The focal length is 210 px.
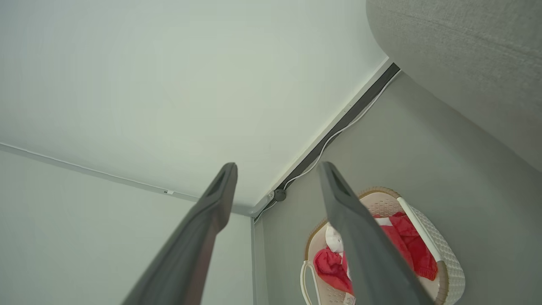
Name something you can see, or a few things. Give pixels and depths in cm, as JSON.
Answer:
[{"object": "basket", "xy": [448, 270], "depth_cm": 26.0}]

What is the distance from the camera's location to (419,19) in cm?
22.0

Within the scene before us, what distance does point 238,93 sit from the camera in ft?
1.928

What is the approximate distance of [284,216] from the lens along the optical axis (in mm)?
816

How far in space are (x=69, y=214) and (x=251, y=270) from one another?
0.606 m

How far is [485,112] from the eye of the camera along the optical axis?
0.679ft

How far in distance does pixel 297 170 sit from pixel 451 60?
0.633 meters

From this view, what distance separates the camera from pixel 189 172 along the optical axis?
30.35 inches

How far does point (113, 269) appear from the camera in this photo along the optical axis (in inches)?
22.55

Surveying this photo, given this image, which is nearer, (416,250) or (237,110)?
(416,250)

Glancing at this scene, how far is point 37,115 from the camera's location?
555 mm

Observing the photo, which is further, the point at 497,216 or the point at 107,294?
the point at 107,294

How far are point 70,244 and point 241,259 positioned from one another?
1.712 feet

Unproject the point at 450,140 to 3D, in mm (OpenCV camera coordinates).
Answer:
(355, -22, 409)

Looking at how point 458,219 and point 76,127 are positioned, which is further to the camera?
point 76,127

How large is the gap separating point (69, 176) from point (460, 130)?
107.1cm

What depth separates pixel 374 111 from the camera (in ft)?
1.975

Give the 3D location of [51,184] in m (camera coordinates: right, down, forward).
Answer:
(-0.685, 0.103, 0.621)
